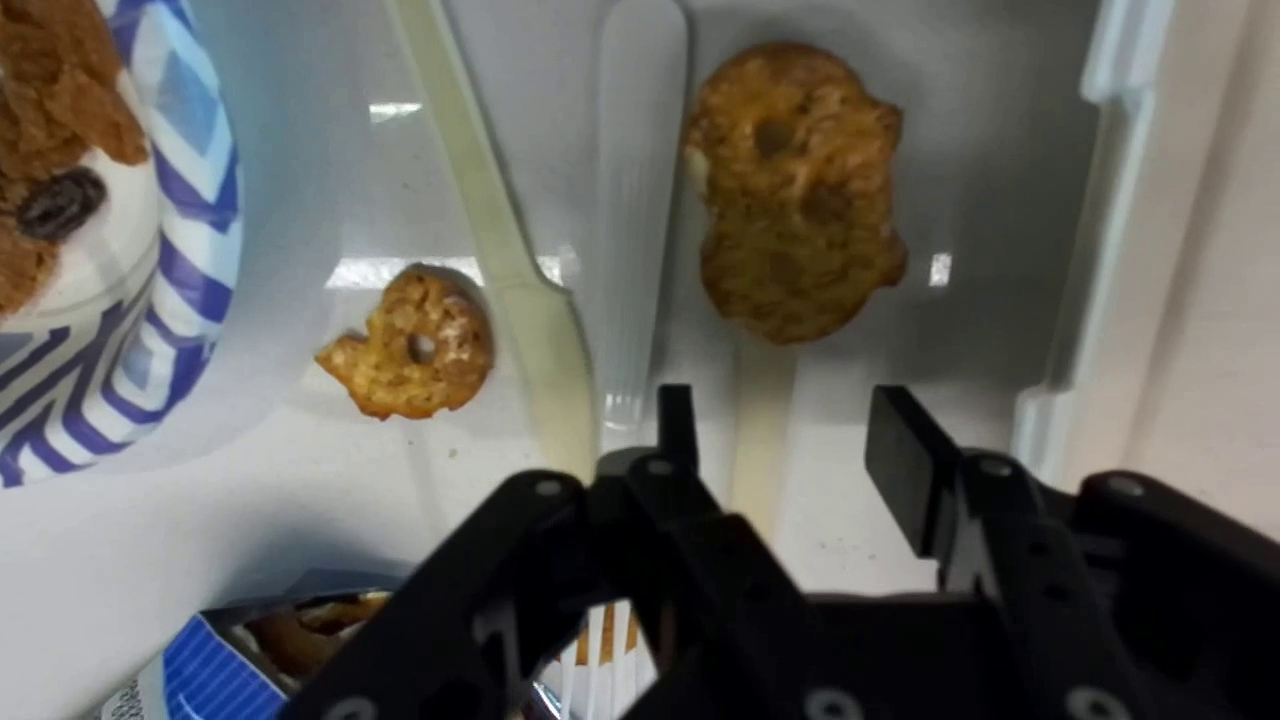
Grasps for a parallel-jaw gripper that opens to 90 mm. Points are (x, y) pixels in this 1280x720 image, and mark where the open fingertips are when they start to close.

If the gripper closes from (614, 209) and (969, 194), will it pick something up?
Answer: Yes

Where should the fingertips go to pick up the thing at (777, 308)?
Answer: [[638, 214], [945, 168]]

